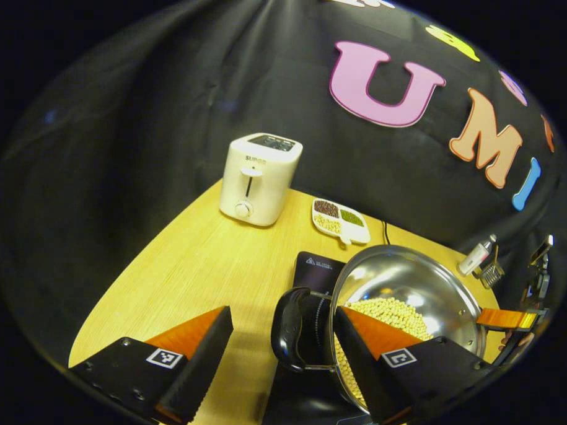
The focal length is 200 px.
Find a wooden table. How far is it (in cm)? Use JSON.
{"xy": [195, 267], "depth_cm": 25.3}
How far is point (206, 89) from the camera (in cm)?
37.0
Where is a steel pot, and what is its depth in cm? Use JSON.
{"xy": [411, 279], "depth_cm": 23.9}
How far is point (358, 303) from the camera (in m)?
0.221
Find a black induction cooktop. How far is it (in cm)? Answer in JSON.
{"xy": [313, 270], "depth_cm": 25.6}
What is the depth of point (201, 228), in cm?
32.3
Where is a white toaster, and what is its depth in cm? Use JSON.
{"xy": [259, 178], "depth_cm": 31.4}
